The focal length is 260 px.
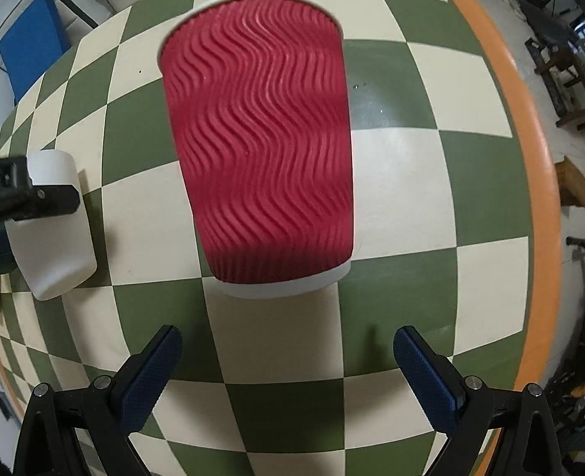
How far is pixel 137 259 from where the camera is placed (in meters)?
0.130

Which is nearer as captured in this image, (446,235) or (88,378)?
(446,235)

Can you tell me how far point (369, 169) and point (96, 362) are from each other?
232 millimetres

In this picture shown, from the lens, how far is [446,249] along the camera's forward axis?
0.388ft

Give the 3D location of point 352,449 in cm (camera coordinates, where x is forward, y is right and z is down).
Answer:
(12.8, 4.3, 14.5)

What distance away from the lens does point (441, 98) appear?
11.5cm

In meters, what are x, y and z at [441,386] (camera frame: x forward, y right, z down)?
(0.062, 0.049, 0.047)

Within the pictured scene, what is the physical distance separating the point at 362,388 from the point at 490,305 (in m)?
0.093

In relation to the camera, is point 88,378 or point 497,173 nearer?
point 497,173

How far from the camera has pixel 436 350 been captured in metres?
0.121

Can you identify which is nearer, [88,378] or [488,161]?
[488,161]

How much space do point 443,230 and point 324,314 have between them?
7.7 cm

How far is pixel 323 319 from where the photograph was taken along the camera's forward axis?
0.124 m

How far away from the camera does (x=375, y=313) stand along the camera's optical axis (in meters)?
0.122

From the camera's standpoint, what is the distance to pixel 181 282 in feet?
0.423

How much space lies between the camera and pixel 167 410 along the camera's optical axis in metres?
0.134

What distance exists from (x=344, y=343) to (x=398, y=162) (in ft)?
0.320

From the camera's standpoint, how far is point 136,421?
55 millimetres

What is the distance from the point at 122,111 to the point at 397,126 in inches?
6.74

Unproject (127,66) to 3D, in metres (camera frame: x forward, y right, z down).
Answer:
(0.127, -0.120, -0.130)

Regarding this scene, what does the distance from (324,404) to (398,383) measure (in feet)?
0.150
